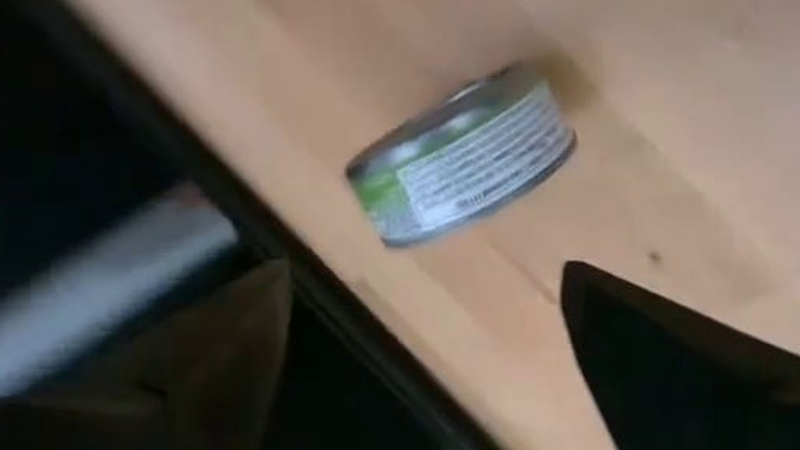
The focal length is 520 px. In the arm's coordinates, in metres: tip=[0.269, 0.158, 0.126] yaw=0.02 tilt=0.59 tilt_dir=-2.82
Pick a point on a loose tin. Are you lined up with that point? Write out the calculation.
Loose tin: pixel (464, 152)
Spot straight below the gripper: (554, 143)
Gap right in the image ≈ -0.024 m
Gap up in the image ≈ -0.003 m
Image right, in the arm's axes = (cos(yaw), sin(yaw)) = (cos(0.02), sin(0.02)) = (1.000, 0.020)
Image up, in the arm's axes = (-sin(yaw), cos(yaw)) = (-0.020, 1.000)
Move = gap right × image right + gap up × image up = -0.024 × (1.000, 0.020) + (-0.003) × (-0.020, 1.000) = (-0.024, -0.003) m
Target = tip + move = (0.269, 0.158) + (-0.024, -0.003) = (0.245, 0.155) m
Distance to move = √((-0.024)² + (-0.003)²) = 0.024 m
Lined up (within 0.02 m)? 0.024 ≥ 0.02, so no
